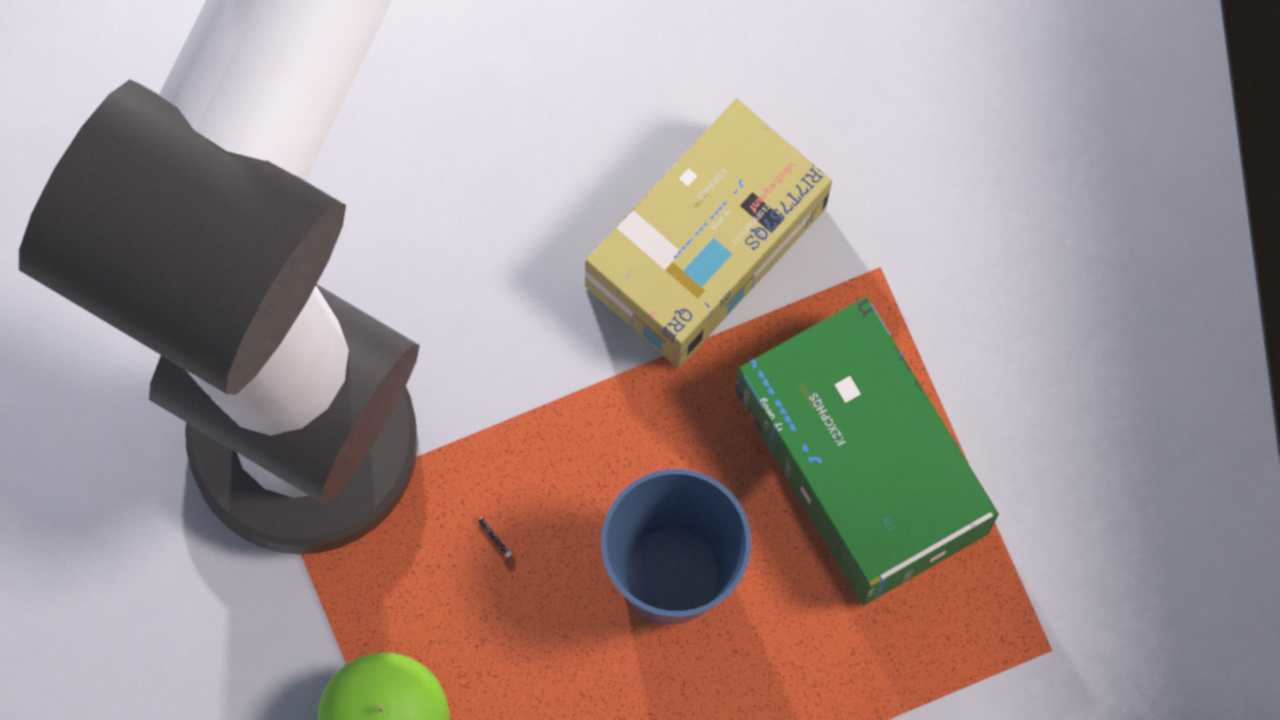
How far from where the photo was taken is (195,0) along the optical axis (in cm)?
278.2

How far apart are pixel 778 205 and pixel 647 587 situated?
242 millimetres

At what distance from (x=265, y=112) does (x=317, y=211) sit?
0.06 m

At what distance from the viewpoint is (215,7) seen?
6.950 ft

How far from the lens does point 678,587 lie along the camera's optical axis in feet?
8.86

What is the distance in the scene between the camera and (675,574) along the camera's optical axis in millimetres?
2701

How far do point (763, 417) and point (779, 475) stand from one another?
0.06 m

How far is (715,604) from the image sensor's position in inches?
102.18

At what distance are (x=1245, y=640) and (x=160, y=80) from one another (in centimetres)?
74.4

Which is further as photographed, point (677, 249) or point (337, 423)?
point (677, 249)

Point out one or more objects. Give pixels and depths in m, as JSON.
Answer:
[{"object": "bolt", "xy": [496, 539], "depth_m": 2.703}, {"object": "cup", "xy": [675, 544], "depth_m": 2.705}]

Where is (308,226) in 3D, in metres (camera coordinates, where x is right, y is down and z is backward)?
(-0.151, -0.061, -2.056)

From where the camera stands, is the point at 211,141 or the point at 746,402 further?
the point at 746,402

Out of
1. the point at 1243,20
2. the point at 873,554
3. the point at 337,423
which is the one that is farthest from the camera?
the point at 1243,20

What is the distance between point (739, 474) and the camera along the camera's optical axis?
272.0 centimetres

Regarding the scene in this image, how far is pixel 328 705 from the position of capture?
2.62 metres

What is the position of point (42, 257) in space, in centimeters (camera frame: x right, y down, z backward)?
(-27.5, -4.7, -207.1)

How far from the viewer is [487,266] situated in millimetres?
2747
